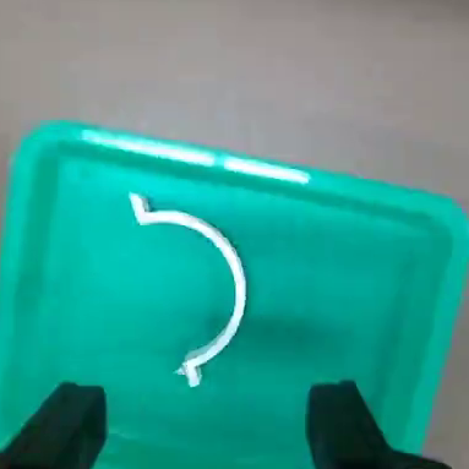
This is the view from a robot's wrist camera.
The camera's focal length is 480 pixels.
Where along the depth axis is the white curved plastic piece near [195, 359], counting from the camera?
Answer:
It's about 35.9 cm away.
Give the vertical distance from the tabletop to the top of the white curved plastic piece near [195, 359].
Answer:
It reaches 1.7 cm.
